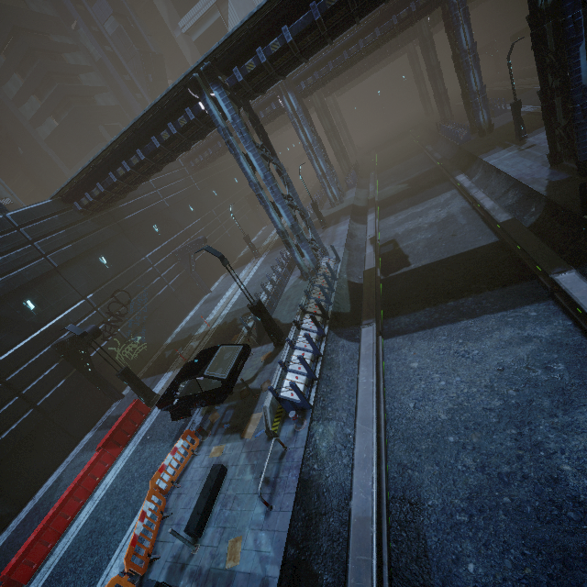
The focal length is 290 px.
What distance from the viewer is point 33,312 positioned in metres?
16.3

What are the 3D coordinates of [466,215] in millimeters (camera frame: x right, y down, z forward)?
(10318, -4625, 17516)

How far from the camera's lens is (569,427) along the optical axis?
684 cm

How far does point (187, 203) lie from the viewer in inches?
1194

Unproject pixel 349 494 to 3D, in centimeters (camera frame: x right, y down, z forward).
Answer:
(141, 505, 736)

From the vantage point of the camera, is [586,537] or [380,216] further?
[380,216]

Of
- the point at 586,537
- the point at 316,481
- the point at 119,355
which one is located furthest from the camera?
the point at 119,355

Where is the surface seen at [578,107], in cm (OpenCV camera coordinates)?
(1112, -725, 1146)

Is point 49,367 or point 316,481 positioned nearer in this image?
point 316,481

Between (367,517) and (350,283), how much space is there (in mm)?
11795

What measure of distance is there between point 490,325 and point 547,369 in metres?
2.37

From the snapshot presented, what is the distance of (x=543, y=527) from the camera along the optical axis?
5.76m

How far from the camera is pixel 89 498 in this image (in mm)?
11820

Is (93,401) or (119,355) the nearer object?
(93,401)

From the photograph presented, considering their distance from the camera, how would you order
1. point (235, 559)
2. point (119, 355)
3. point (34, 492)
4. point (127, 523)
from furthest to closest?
1. point (119, 355)
2. point (34, 492)
3. point (127, 523)
4. point (235, 559)

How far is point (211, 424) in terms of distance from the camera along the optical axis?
11.8 metres

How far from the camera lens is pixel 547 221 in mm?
12641

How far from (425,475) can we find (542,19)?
712 inches

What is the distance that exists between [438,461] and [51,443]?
18.4 meters

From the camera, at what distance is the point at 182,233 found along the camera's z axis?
2808cm

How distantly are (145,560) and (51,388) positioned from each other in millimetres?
12390

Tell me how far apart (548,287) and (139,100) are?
5810cm

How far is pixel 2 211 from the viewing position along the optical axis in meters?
16.7
